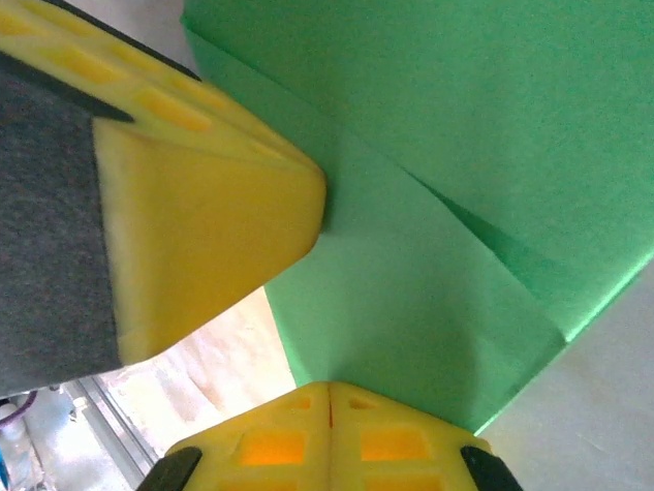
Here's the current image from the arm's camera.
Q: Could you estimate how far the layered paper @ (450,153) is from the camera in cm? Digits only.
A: 5.9
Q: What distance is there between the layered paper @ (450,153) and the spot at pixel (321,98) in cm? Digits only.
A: 2.6
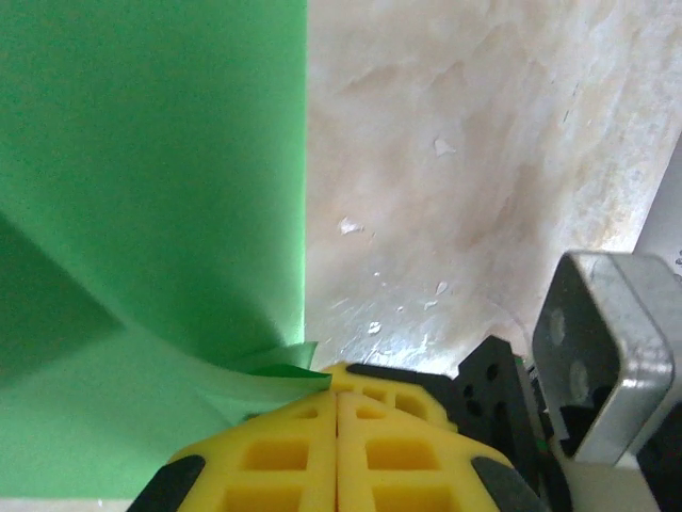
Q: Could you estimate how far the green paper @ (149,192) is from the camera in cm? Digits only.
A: 9.3
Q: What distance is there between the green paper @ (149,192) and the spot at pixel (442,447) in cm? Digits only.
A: 7.9
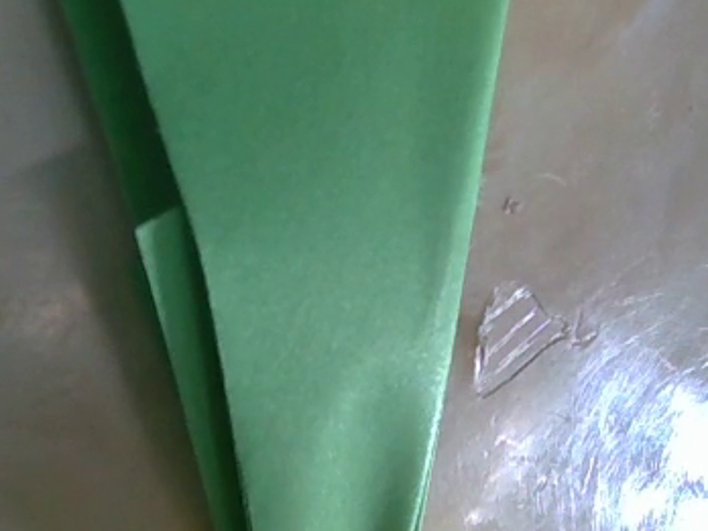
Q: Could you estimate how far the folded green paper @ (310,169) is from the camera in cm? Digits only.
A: 6.6
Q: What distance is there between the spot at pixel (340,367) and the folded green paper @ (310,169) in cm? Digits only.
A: 1.9
